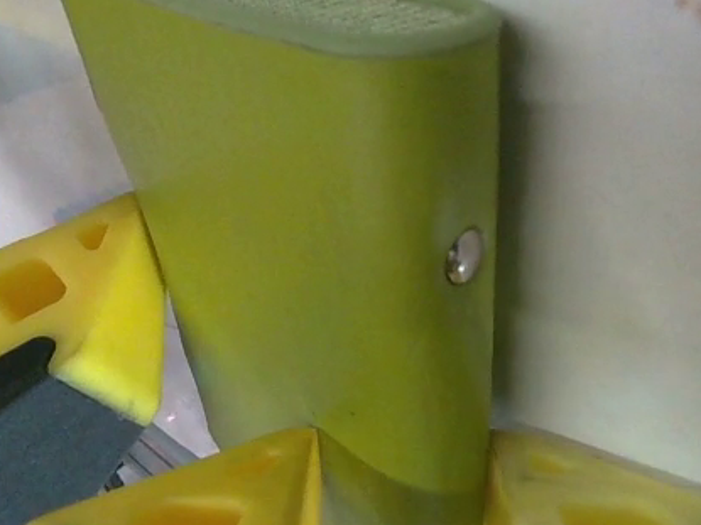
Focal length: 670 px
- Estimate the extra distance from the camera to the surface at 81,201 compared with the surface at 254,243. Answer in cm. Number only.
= 10.7
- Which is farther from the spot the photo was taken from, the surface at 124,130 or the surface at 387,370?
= surface at 124,130
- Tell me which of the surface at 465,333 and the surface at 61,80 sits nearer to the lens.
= surface at 465,333
